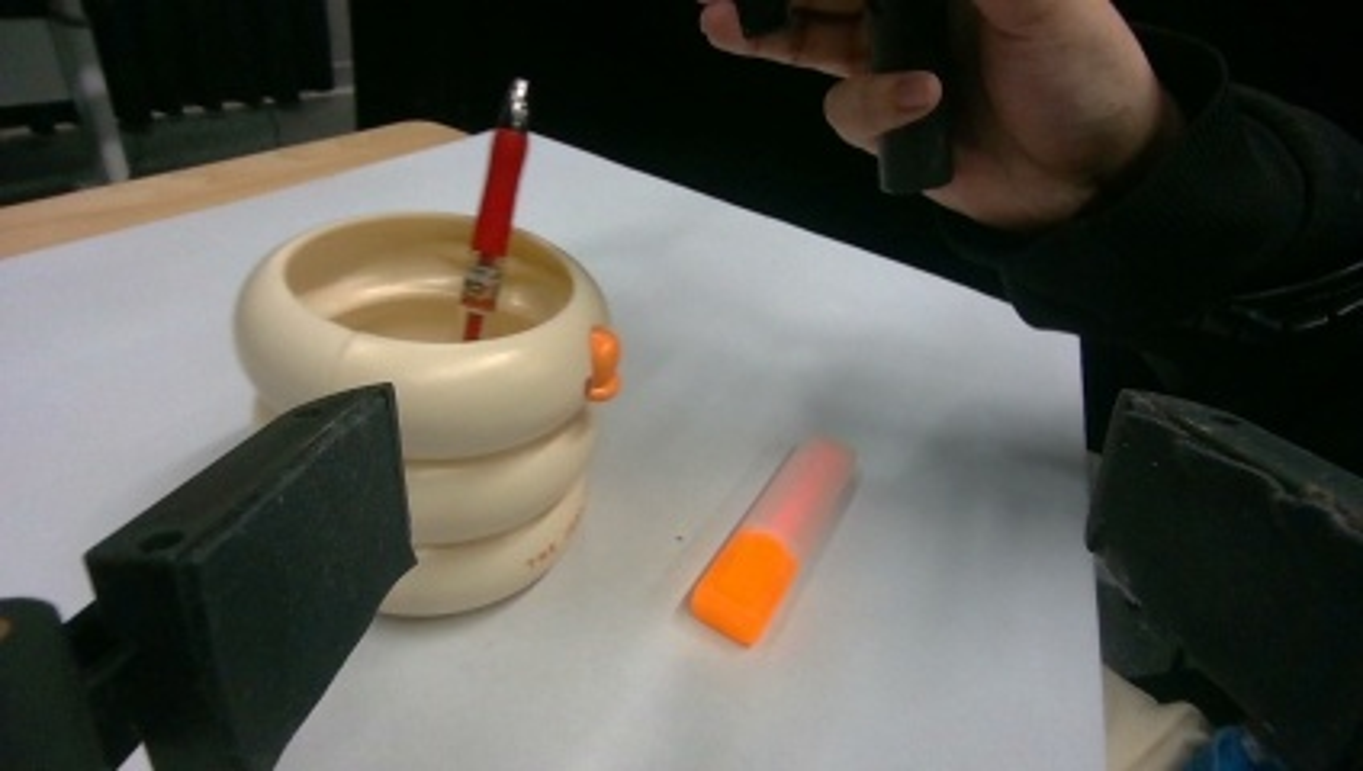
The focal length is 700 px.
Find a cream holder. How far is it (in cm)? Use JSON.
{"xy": [323, 281], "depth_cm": 21.7}
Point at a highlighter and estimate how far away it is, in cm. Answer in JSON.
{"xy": [779, 538], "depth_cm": 25.7}
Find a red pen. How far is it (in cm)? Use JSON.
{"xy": [512, 120], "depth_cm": 21.6}
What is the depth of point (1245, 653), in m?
0.068
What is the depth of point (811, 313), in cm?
44.8
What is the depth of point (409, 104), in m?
1.373
